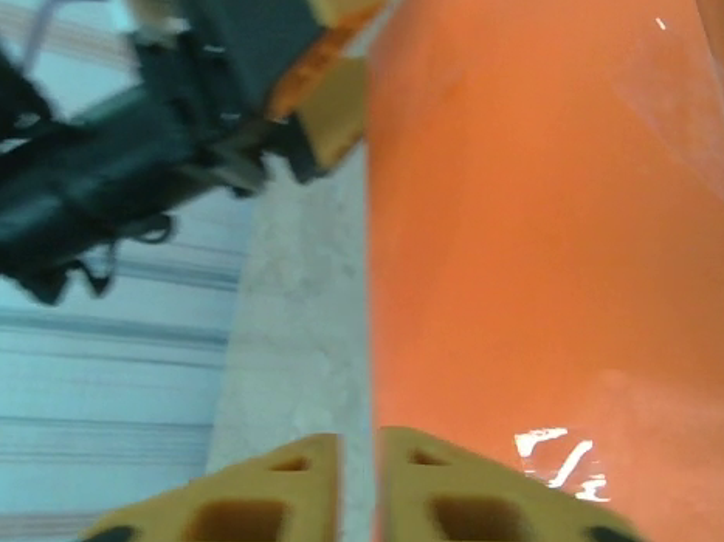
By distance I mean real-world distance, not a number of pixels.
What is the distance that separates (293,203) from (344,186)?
0.361 ft

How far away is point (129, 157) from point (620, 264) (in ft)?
0.63

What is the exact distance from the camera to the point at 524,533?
0.07m

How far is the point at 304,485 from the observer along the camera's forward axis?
2.95 inches

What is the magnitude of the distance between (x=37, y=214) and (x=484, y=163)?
0.600 ft

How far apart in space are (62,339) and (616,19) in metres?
0.65

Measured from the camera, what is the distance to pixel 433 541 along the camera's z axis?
64 millimetres

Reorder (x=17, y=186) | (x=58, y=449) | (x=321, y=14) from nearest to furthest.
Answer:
(x=321, y=14) < (x=17, y=186) < (x=58, y=449)

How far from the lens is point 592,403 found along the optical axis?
0.14 m

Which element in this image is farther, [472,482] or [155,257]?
[155,257]

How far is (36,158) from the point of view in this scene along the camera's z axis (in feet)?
0.81

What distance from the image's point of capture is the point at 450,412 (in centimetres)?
17.9

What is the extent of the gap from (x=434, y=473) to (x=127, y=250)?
2.091ft

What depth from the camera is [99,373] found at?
0.67 metres

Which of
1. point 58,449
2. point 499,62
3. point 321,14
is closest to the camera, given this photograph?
point 499,62

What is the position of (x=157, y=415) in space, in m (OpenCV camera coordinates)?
(-0.235, 0.166, 0.706)

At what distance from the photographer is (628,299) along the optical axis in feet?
0.42

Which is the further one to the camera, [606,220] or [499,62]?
[499,62]

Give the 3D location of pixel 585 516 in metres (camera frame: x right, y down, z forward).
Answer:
(0.025, 0.027, 0.068)

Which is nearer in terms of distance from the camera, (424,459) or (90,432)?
(424,459)

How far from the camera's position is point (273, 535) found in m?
0.07

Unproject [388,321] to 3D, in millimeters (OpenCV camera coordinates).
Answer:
(9, 18, 220)

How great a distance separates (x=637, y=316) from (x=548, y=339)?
26 millimetres
